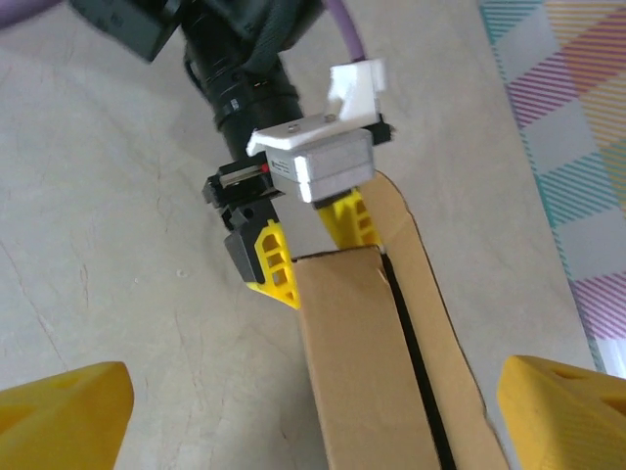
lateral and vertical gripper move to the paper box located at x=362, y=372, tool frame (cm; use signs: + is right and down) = 2, 7
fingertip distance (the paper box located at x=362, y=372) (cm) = 10
